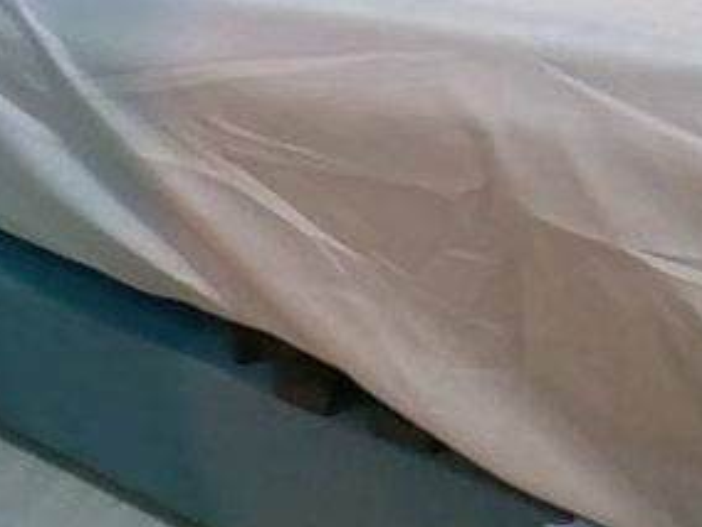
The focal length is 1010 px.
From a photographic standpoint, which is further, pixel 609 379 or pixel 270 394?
pixel 270 394

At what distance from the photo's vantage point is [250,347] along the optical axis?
0.59 m

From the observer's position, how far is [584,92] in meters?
0.40

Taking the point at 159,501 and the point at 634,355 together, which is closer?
the point at 634,355

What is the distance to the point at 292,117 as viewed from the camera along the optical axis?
18.43 inches

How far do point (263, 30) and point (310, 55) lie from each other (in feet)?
0.09

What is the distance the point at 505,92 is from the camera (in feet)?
1.36

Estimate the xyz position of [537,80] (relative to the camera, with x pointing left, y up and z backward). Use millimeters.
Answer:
(-68, 68, -408)

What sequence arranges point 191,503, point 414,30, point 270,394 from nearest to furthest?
1. point 414,30
2. point 270,394
3. point 191,503

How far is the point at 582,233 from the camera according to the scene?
16.51 inches

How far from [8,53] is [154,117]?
105 millimetres

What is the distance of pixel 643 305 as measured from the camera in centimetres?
41.9

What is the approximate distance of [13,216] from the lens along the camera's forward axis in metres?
0.63

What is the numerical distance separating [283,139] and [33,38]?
160 millimetres

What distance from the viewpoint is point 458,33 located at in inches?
16.65

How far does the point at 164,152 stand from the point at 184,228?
44 millimetres

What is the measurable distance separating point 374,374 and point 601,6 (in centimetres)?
20.5

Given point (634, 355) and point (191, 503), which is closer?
point (634, 355)

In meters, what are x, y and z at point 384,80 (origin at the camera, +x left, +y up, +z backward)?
(-0.012, 0.075, -0.440)

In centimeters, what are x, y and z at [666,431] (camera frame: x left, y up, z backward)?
(-13.0, -7.2, -44.3)

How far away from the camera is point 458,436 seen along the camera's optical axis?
508 mm

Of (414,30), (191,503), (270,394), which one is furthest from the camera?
(191,503)

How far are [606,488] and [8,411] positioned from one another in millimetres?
525
